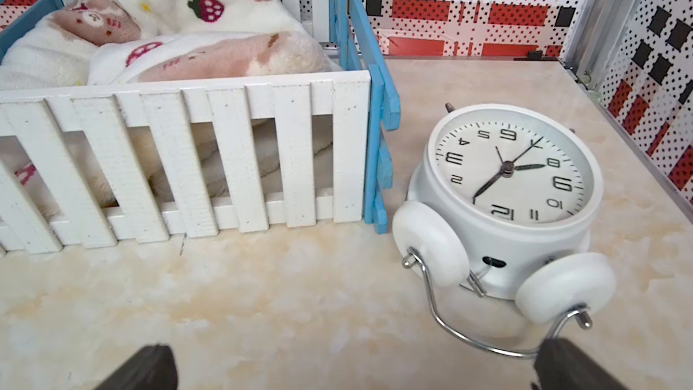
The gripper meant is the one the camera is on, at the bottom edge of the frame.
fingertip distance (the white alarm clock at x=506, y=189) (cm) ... 16.6
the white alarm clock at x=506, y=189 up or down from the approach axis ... down
